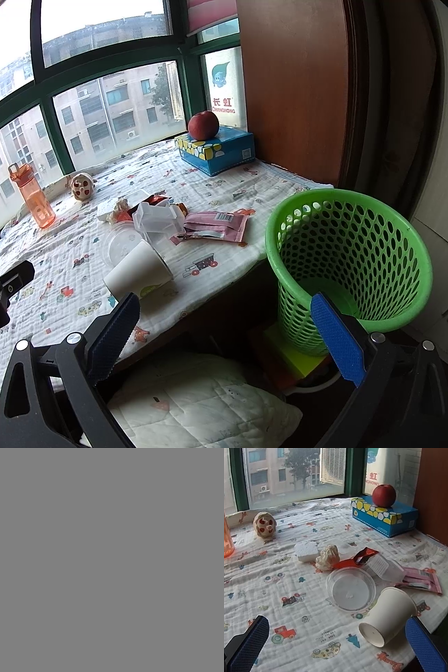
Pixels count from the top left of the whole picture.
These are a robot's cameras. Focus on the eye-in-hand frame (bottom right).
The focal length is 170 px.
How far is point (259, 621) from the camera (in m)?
0.10
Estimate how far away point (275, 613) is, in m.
0.31
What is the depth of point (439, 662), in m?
0.06
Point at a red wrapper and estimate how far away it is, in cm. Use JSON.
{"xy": [358, 560], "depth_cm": 36.1}
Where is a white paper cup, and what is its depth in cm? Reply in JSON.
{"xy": [387, 616], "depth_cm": 23.9}
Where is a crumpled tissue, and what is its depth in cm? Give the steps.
Position in the image: (327, 556)
Edge pixels: (315, 561), (339, 555)
Apparent size = sqrt((339 - 315)**2 + (561 - 555)**2) = 25 px
Real size ~ 5.8 cm
Depth = focal length * real size / apparent size = 170 * 5.8 / 25 = 39.4 cm
